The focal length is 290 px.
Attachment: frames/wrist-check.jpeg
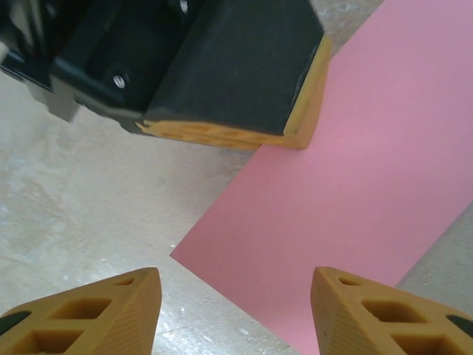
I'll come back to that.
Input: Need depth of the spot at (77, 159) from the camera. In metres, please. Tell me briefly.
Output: About 0.19 meters from the camera.
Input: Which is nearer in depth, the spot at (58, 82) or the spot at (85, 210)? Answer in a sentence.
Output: The spot at (58, 82) is nearer the lens.
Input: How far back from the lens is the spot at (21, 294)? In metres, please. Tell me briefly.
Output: 0.18 meters or so.
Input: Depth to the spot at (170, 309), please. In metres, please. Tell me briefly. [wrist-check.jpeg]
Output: Depth: 0.16 meters.
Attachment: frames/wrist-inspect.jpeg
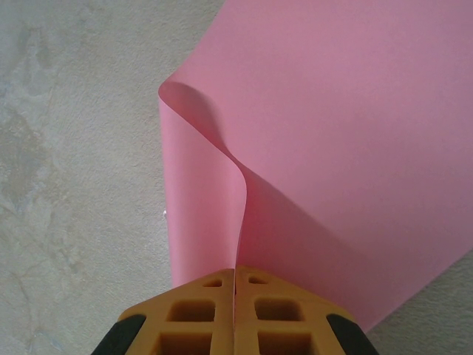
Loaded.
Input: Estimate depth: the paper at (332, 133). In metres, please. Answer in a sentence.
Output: I'd estimate 0.08 meters.
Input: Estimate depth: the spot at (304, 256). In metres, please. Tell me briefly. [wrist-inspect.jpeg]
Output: Maybe 0.09 meters.
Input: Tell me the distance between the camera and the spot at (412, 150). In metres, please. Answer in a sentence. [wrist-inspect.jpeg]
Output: It's about 0.07 meters away.
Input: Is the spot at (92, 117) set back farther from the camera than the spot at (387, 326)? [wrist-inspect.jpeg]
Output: yes
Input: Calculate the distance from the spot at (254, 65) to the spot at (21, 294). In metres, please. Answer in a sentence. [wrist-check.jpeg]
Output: It's about 0.20 meters.
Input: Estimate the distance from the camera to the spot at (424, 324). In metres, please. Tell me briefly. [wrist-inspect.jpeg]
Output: About 0.07 meters.
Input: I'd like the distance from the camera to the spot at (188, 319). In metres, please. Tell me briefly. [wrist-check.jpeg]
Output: Roughly 0.16 meters.
